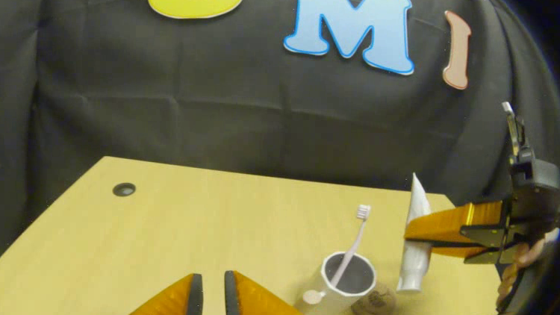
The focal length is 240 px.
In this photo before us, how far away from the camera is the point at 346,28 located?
2.036ft

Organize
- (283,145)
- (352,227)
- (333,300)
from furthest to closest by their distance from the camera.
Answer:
1. (283,145)
2. (352,227)
3. (333,300)

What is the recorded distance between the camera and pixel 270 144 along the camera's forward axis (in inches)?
29.97

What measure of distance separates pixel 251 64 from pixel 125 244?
62.3 centimetres

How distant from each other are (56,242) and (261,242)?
0.431m

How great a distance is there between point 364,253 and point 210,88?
0.641 meters

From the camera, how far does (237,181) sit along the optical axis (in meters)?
0.656

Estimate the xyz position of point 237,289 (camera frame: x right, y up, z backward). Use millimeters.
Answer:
(-19, -86, -117)

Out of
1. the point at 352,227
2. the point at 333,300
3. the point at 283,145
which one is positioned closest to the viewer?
the point at 333,300

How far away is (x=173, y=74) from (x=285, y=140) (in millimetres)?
419

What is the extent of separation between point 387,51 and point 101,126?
1008 mm

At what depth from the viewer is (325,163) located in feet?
2.677

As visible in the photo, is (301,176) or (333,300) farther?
(301,176)

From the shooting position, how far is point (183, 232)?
1.413 ft

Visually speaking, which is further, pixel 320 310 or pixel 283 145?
pixel 283 145

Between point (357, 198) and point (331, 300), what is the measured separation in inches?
17.88

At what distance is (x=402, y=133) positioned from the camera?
795mm

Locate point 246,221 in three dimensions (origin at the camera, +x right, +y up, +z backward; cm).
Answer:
(-7.1, -16.1, -51.0)

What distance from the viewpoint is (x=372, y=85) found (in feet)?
2.329

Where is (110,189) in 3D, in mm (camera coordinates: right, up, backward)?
(-424, -92, -488)

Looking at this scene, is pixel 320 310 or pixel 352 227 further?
pixel 352 227

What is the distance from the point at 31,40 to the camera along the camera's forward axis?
0.407 meters

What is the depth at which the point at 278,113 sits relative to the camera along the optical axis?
725 mm
